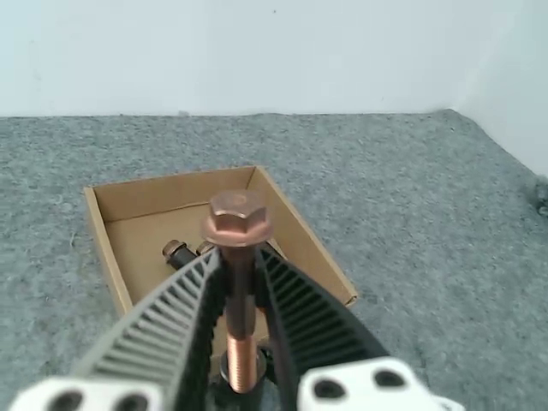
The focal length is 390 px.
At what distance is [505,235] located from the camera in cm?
46.9

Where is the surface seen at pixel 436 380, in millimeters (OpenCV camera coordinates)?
(124, 133, 297)

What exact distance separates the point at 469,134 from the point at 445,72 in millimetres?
117

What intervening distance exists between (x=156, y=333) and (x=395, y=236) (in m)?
0.36

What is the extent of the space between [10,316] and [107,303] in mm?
57

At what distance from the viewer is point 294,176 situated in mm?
444

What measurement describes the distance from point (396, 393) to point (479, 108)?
734 millimetres

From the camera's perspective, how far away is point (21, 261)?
277 millimetres

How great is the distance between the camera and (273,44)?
46.4cm

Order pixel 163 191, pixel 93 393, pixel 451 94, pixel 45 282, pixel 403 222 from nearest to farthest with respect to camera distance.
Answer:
1. pixel 93 393
2. pixel 45 282
3. pixel 163 191
4. pixel 403 222
5. pixel 451 94

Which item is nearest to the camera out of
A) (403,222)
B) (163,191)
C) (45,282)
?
(45,282)

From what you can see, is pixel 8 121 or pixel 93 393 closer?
pixel 93 393

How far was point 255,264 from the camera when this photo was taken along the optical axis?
4.85 inches

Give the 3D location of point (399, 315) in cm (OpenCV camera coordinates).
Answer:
(10.8, 9.4, 33.4)

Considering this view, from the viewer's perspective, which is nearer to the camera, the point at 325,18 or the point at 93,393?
the point at 93,393

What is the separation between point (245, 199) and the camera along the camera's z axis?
0.12 m

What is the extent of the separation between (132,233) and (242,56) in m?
0.26

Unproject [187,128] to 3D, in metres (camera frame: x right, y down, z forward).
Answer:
(-0.103, -0.092, 0.458)

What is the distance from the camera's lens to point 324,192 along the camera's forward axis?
437mm

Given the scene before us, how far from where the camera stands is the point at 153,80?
43.1 centimetres

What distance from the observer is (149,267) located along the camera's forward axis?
0.981 feet

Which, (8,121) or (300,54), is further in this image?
(300,54)

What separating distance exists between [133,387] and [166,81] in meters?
0.42
